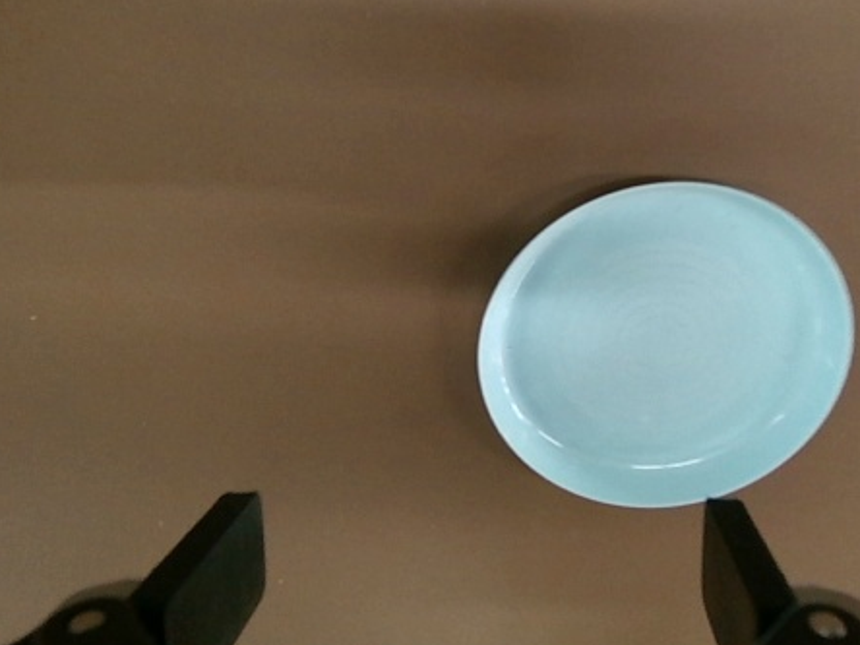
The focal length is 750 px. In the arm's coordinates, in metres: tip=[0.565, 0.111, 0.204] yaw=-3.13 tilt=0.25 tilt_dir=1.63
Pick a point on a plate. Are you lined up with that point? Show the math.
Plate: pixel (667, 332)
Spot straight below the gripper: (507, 214)
Gap right in the picture ≈ 0.079 m
Gap up in the picture ≈ -0.065 m
Picture right, in the arm's axes = (cos(yaw), sin(yaw)) = (cos(-3.13), sin(-3.13)) = (-1.000, -0.012)
Picture up, in the arm's axes = (-sin(yaw), cos(yaw)) = (0.012, -1.000)
Move = gap right × picture right + gap up × picture up = 0.079 × (-1.000, -0.012) + (-0.065) × (0.012, -1.000) = (-0.080, 0.064) m
Target = tip + move = (0.565, 0.111) + (-0.080, 0.064) = (0.485, 0.175) m
Distance to move = √((-0.080)² + 0.064²) = 0.102 m
Lined up (within 0.02 m)? 0.102 ≥ 0.02, so no
